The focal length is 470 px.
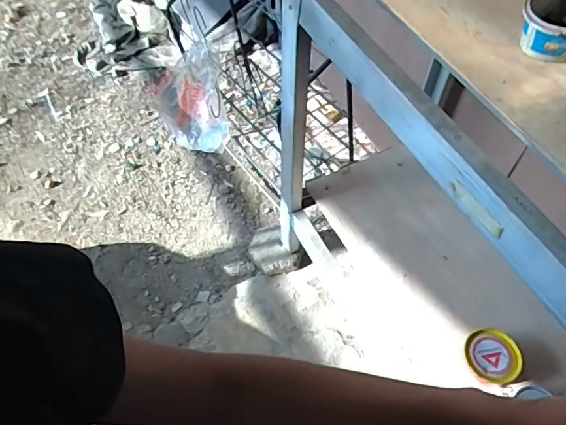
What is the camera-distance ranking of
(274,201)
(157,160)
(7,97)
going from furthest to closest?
(7,97) → (157,160) → (274,201)

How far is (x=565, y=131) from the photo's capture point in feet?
1.949

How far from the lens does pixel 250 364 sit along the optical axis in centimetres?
41.2

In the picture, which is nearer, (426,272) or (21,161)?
(426,272)

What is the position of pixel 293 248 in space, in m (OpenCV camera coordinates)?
(0.038, 0.126, 1.656)

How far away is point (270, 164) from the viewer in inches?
78.24

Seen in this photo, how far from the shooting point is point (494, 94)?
626 mm

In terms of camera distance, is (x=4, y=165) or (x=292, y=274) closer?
(x=292, y=274)

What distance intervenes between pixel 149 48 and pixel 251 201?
121.2cm

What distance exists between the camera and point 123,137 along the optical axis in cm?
224.9

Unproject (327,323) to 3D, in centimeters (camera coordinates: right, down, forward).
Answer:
(15.2, 38.1, 160.3)

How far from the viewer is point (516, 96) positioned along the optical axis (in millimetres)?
631

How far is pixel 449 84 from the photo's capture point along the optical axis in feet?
4.152

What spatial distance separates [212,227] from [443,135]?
54.64 inches

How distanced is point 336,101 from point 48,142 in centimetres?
140.9

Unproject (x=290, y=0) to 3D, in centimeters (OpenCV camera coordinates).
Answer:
(1.5, -41.6, 91.6)

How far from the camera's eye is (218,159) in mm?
2131

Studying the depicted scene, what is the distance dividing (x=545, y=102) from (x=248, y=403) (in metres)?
0.540

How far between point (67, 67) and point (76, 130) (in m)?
0.538

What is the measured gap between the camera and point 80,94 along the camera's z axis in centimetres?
249.4

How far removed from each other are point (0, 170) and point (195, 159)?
872 mm

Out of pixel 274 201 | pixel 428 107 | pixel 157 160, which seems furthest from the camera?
pixel 157 160
